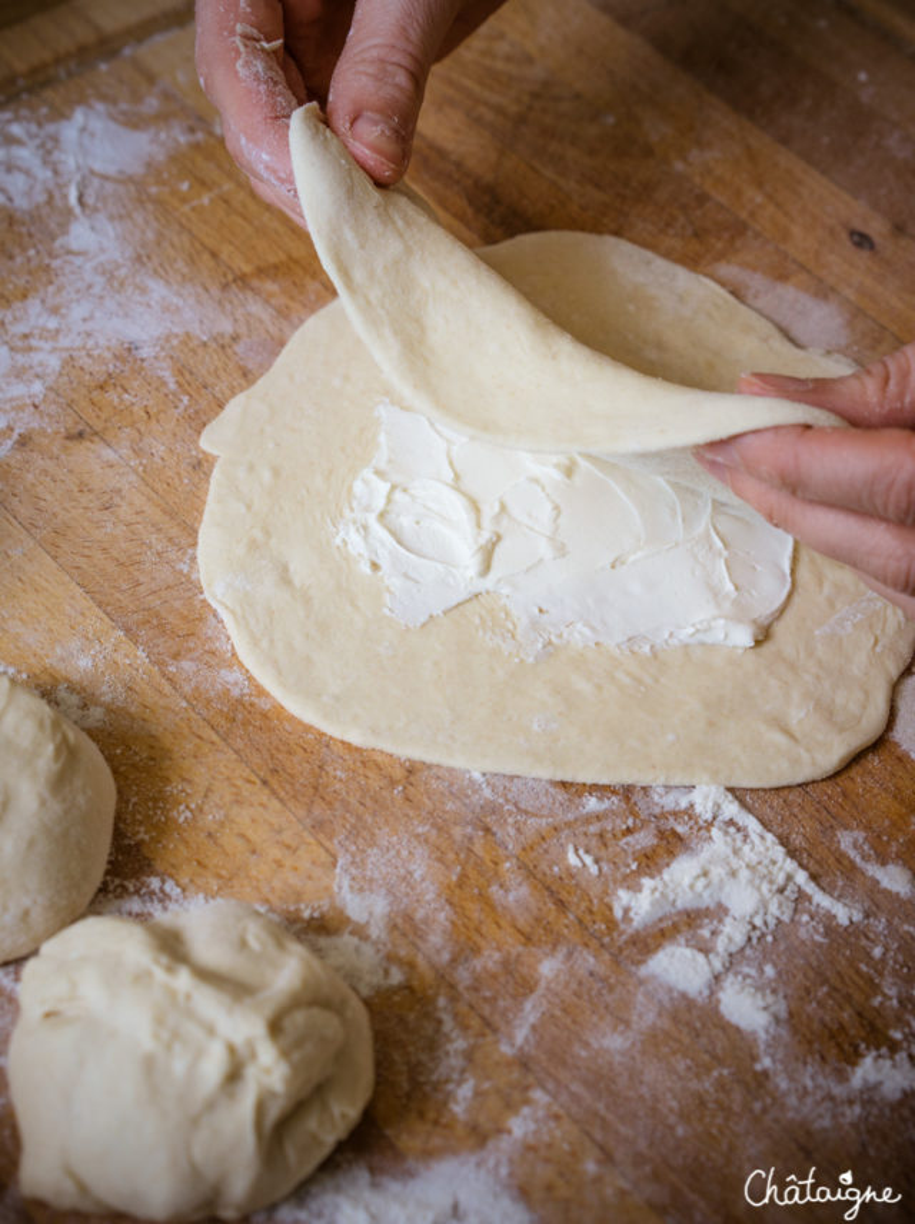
Depth reading at the spot at (503, 153) in inches?
About 23.3 in.
Say the depth of the cream cheese spread @ (561, 544). Answer in inches.
About 18.6 in.
Let me check the distance from the cream cheese spread @ (561, 544) to the spot at (558, 209). Answer in inches.
About 6.6 in.
